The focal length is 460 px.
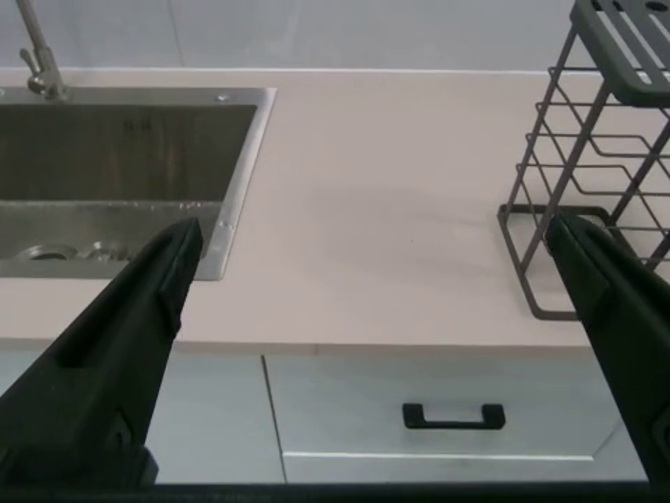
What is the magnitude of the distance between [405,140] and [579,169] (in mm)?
214

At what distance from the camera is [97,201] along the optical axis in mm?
748

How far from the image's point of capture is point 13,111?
67.9 cm

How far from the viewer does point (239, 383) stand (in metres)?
0.41

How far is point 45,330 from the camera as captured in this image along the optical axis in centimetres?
36.2

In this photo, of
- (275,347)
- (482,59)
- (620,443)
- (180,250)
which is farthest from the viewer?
(482,59)

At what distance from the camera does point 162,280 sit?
10.2cm

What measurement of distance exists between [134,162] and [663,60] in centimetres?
67.5

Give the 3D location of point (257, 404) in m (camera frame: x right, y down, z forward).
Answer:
(-0.074, 0.145, 0.436)

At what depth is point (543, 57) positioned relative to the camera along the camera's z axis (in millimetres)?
772

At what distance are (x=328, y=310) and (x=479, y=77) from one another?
57.5 centimetres

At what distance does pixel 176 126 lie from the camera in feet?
2.25

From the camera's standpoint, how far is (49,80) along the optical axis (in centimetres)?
66.5

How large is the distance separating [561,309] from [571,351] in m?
0.04

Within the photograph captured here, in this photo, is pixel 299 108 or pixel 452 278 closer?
pixel 452 278

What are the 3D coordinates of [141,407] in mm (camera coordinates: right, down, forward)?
(-38, 31, 90)

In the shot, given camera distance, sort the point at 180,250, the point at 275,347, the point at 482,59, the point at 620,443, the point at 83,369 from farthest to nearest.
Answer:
the point at 482,59, the point at 620,443, the point at 275,347, the point at 180,250, the point at 83,369

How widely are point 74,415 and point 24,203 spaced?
0.83 metres

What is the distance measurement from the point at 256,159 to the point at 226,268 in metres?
0.19

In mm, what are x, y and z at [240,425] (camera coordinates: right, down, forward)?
(-96, 176, 465)

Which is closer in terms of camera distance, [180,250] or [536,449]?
[180,250]

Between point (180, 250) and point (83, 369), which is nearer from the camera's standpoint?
point (83, 369)

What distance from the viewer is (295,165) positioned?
545mm
